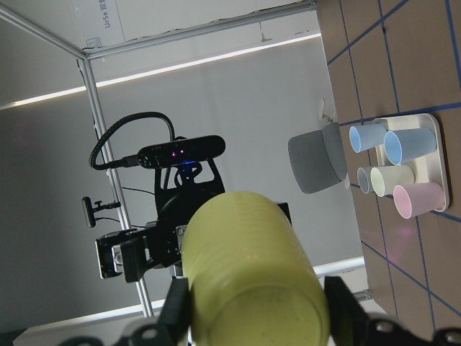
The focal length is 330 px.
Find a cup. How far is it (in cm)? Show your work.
Pixel: (415, 200)
Endpoints: (417, 184), (420, 214)
Size in the image = √((420 − 417)² + (214 − 184)²) = 30 px
Physical size ≈ 6.6 cm
Depth = focal length × physical size ÷ size in the image = 330 × 6.6 ÷ 30 = 72.6 cm
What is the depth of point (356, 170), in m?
1.243
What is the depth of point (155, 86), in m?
2.379
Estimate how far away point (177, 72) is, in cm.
236.2
